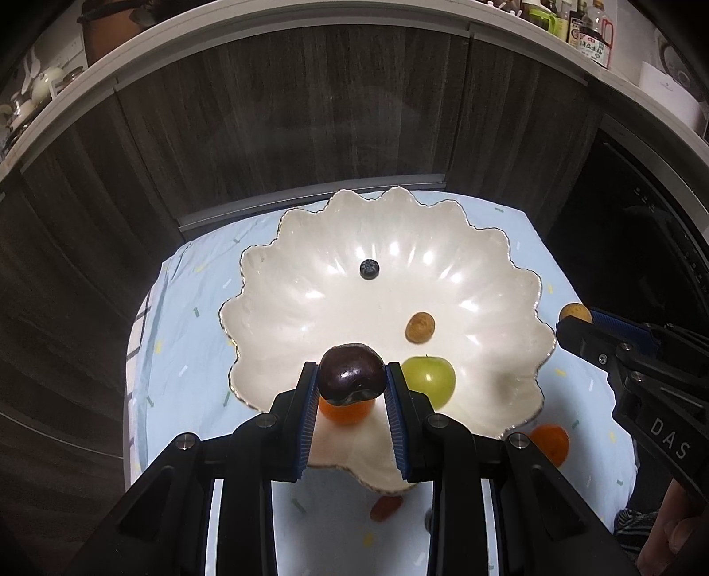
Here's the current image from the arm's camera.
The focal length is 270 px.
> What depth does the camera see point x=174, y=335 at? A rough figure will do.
10in
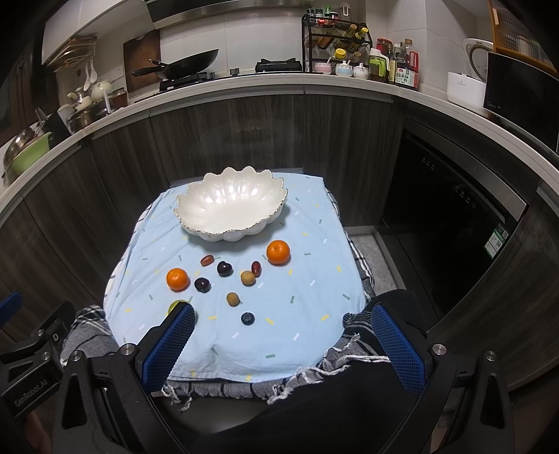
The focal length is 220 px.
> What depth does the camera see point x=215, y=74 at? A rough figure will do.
37in
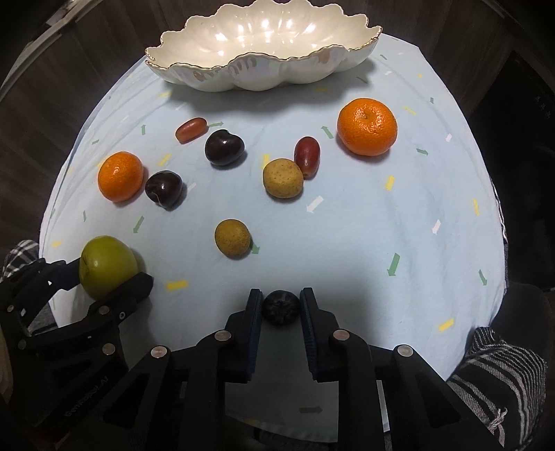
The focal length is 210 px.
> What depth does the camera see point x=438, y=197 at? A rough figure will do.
5in
